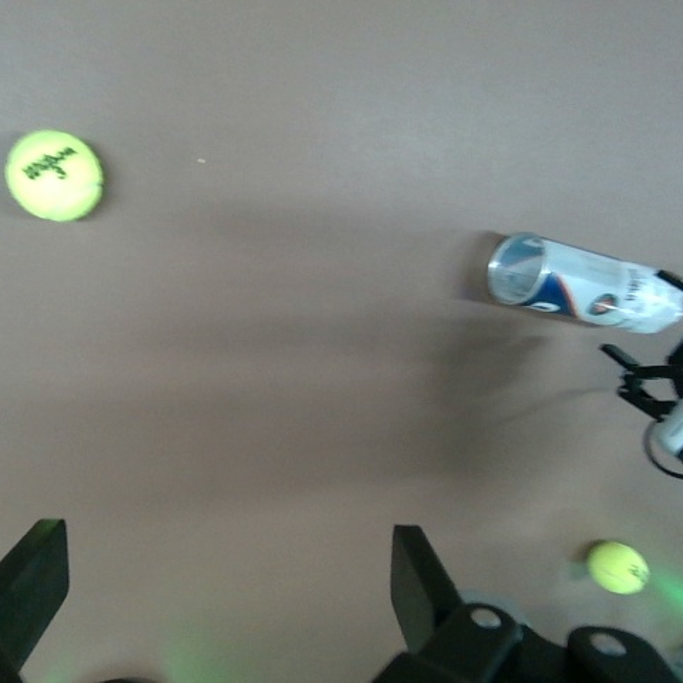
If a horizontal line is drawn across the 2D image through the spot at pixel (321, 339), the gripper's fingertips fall below it.
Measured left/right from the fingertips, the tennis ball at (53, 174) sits 146 mm left.
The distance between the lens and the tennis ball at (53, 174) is 405 mm.
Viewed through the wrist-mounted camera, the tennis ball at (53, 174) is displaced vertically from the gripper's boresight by 168 mm up.
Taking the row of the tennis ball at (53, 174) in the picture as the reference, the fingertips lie below it.
